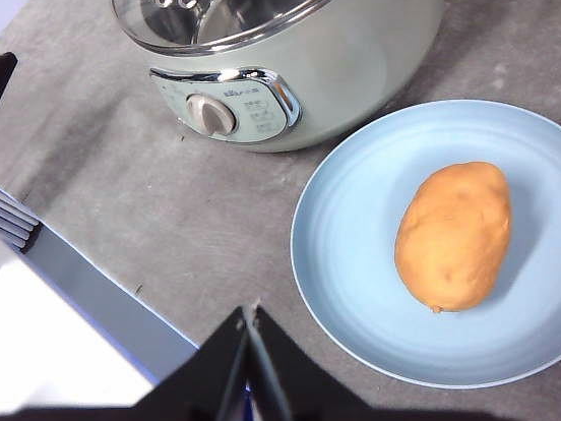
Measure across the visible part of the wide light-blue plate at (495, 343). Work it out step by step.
Real size ≈ 19.8 cm
Opposite edges: (428, 104), (428, 384)
Size in the image = 384 − 104 = 280 px
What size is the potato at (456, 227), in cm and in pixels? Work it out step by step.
Real size ≈ 9.2 cm
Opposite edges: (430, 307), (478, 162)
Size in the image = √((478 − 430)² + (307 − 162)²) = 153 px
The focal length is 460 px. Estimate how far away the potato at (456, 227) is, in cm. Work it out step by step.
Distance from the camera = focal length × real size / size in the image = 460 × 9.2 / 153 = 27.7 cm
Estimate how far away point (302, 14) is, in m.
0.278
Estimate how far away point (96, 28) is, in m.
0.621
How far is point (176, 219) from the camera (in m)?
0.426
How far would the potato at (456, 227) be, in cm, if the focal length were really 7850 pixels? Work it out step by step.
Distance from the camera = focal length × real size / size in the image = 7850 × 9.2 / 153 = 472.0 cm
